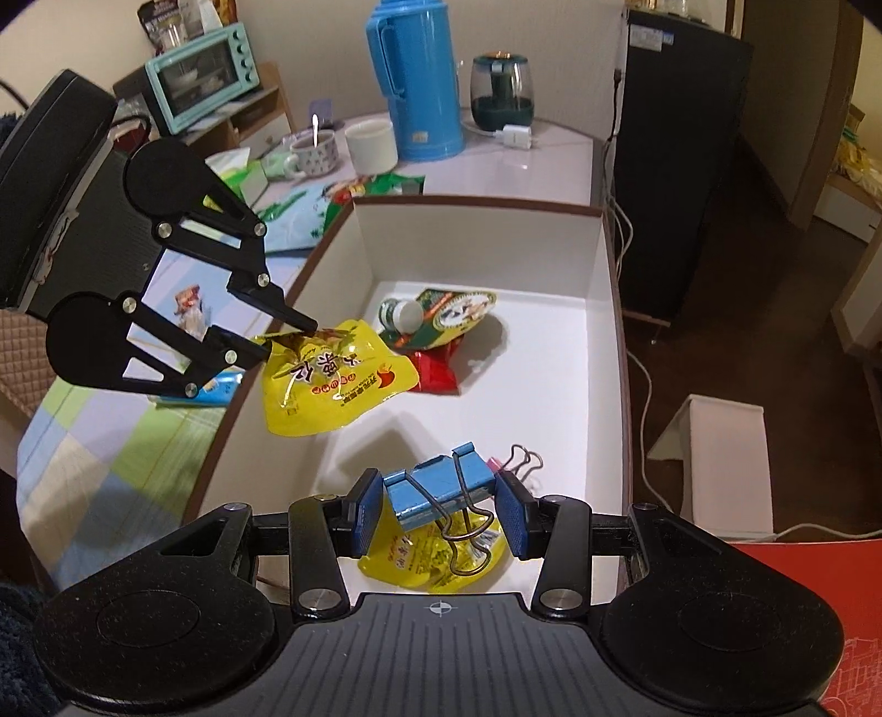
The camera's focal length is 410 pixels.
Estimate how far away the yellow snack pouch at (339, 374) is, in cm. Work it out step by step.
Actual size ≈ 8.2 cm
Opposite edges: (262, 389), (411, 362)
Size in the image = √((411 − 262)² + (389 − 362)²) = 151 px
Distance from the camera = focal length × actual size / size in the image = 410 × 8.2 / 151 = 22.3 cm
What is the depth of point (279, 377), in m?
0.213
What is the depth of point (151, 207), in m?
0.146
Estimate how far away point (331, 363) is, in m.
0.218
